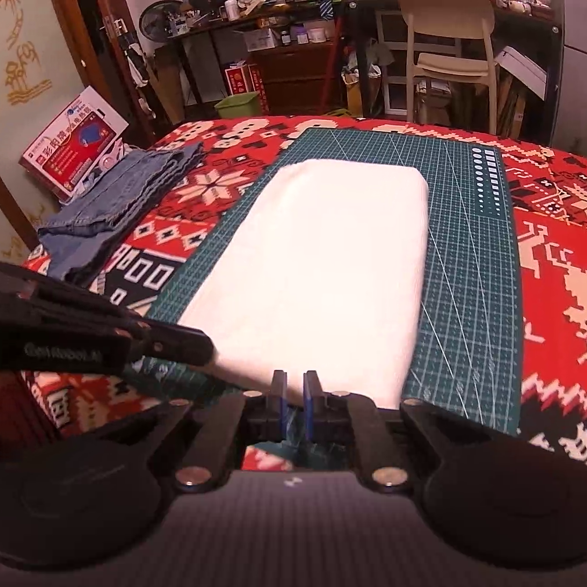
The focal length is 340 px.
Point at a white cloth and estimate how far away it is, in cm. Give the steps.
Position in the image: (316, 282)
Edges: (211, 271), (421, 291)
Span in pixels = √((421 - 211)² + (291 - 271)²) = 211 px
Actual span ≈ 14.2 cm
Depth = focal length × actual span / span in pixels = 340 × 14.2 / 211 = 22.9 cm
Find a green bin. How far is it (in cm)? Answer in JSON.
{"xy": [241, 104], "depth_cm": 160.1}
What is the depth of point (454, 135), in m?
0.421
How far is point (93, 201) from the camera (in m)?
0.411
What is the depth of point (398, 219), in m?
0.233
